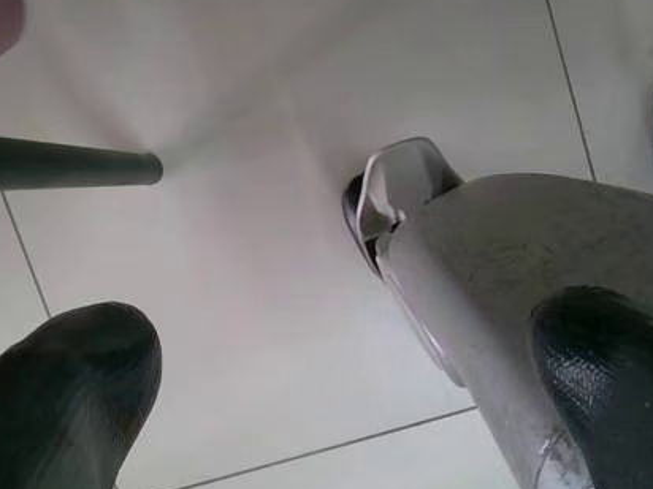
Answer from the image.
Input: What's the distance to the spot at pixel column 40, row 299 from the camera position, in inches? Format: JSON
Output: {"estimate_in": 25.8}
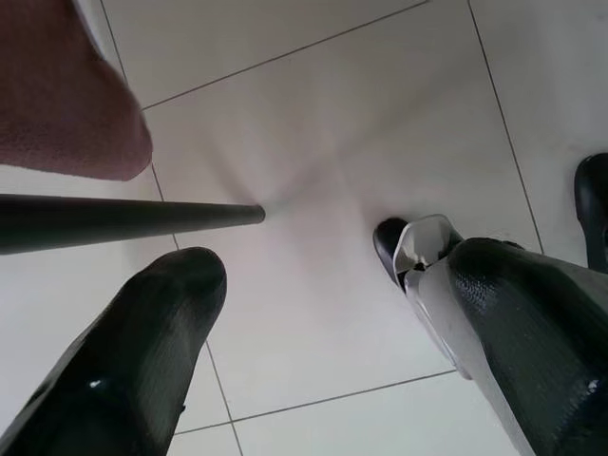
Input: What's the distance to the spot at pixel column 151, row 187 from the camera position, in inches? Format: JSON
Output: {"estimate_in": 26.1}
